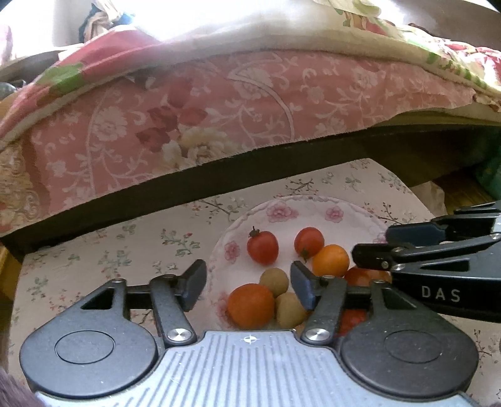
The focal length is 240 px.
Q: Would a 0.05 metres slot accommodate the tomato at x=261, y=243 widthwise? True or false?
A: True
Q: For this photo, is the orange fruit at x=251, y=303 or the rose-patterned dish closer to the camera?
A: The orange fruit
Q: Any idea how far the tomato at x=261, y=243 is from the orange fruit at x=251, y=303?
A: 0.063 metres
